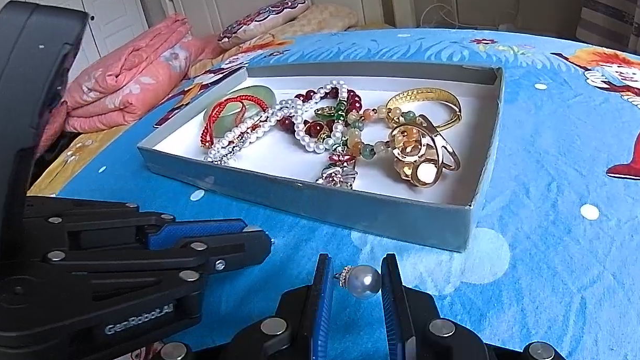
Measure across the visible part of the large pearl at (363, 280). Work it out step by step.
Physical size ≈ 1.3 cm
Opposite edges: (363, 264), (363, 299)
Size in the image = 299 − 264 = 35 px
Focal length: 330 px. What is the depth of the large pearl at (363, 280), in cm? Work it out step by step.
Depth = focal length × physical size ÷ size in the image = 330 × 1.3 ÷ 35 = 12.3 cm
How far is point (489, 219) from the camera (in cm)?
16.4
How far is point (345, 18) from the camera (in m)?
1.116
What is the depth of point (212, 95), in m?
0.325
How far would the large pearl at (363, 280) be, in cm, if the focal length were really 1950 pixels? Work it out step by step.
Depth = focal length × physical size ÷ size in the image = 1950 × 1.3 ÷ 35 = 72.4 cm
